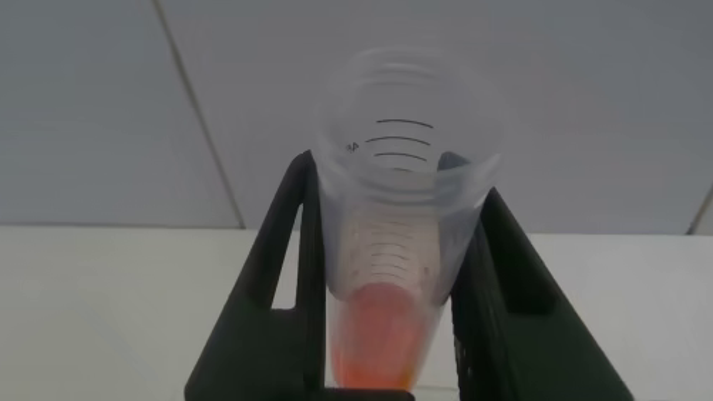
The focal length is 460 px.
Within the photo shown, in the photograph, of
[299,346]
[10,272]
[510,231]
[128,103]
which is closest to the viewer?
[299,346]

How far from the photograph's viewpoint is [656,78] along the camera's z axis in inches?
11.89

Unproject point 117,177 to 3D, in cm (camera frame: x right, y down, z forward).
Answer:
(-22.0, -2.2, 41.7)

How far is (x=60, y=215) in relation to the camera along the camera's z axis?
1.523 ft

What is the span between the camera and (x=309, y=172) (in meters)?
0.116

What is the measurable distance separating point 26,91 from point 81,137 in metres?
0.053

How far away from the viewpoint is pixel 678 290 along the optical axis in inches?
13.86

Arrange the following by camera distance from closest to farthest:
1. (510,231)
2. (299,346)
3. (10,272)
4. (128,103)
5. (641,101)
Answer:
(299,346), (510,231), (641,101), (128,103), (10,272)

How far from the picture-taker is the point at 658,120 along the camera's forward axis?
1.061ft

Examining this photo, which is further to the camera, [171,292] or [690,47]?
[171,292]

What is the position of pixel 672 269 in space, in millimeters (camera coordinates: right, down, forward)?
(247, 54, 365)

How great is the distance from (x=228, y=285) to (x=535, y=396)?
361 millimetres

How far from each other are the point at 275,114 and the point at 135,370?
22.2 cm

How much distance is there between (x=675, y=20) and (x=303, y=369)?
1.038 feet

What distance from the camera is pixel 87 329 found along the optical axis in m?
0.379

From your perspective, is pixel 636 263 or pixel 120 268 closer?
pixel 636 263

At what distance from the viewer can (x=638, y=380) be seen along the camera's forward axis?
30.9 centimetres

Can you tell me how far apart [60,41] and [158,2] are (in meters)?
0.091

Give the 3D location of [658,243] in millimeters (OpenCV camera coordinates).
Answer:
(247, 35, 383)

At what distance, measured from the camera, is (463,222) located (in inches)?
3.89

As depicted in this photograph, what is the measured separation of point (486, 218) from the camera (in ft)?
0.335

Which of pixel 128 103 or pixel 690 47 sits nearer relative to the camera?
pixel 690 47

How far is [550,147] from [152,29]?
0.299 metres
